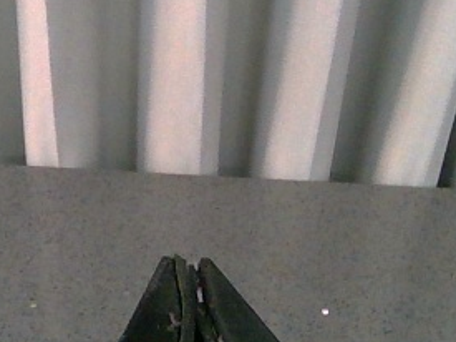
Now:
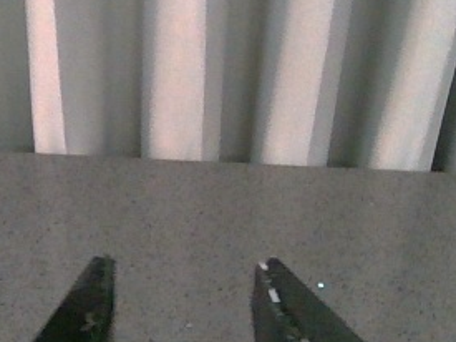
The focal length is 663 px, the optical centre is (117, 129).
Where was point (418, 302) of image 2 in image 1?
[427, 331]
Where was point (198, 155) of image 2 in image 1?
[196, 169]
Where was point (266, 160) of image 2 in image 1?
[266, 174]
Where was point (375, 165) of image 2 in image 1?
[380, 180]
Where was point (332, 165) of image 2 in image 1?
[335, 180]
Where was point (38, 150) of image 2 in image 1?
[30, 162]
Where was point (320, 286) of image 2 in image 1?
[325, 313]
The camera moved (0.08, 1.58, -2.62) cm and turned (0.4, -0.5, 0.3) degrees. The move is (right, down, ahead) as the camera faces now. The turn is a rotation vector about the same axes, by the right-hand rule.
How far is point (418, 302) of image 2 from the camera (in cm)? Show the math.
Match in image 1: (427, 331)
Lens distortion: small
Corrected for the turn = (427, 331) rotated by (-0.4, 0.5, -0.3) degrees = (436, 335)
Disparity in y = 335 - 302 = 33 px
Pixels from centre = 335 - 129 = 206 px
Depth = (focal length · move down - pixels from centre · move ahead) / disparity = (663 · 1.58 - 206 · (-2.62)) / 33 = (1047.54 - (-539.72)) / 33 = 1587.26 / 33 = 48.1 cm
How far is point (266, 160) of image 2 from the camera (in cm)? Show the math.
Match in image 1: (266, 174)
Lens distortion: small
Corrected for the turn = (266, 174) rotated by (-0.4, 0.5, -0.3) degrees = (272, 178)
Disparity in y = 178 - 160 = 18 px
Pixels from centre = 178 - 129 = 49 px
Depth = (focal length · move down - pixels from centre · move ahead) / disparity = (663 · 1.58 - 49 · (-2.62)) / 18 = (1047.54 - (-128.38)) / 18 = 1175.92 / 18 = 65.3 cm
